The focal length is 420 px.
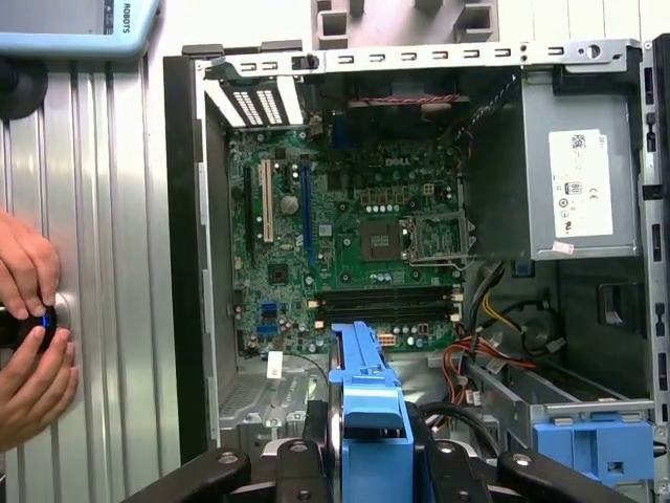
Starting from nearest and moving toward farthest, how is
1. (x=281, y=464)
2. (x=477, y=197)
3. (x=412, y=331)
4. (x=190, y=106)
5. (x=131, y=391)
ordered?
(x=281, y=464), (x=190, y=106), (x=477, y=197), (x=412, y=331), (x=131, y=391)

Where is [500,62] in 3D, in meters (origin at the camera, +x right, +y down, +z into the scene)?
(0.116, -0.136, 0.287)

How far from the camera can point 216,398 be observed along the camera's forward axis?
292mm

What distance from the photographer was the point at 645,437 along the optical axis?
288 millimetres

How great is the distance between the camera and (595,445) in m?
0.289

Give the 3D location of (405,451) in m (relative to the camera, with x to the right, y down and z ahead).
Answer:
(0.020, 0.054, 0.115)

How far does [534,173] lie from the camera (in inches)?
11.88

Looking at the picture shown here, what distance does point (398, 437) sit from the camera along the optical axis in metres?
0.120

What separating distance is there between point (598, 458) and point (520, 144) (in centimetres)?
23.2

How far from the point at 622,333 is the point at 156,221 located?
0.466m

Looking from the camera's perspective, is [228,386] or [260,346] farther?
[260,346]

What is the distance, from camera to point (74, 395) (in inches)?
18.04

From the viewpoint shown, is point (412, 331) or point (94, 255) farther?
point (94, 255)

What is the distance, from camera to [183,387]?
285 millimetres

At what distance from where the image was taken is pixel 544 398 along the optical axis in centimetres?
36.5

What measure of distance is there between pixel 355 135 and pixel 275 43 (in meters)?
0.117

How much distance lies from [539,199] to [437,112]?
0.104m

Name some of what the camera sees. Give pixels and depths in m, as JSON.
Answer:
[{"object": "grey power supply", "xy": [581, 200], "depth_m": 0.301}, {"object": "green motherboard", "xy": [356, 241], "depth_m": 0.442}]
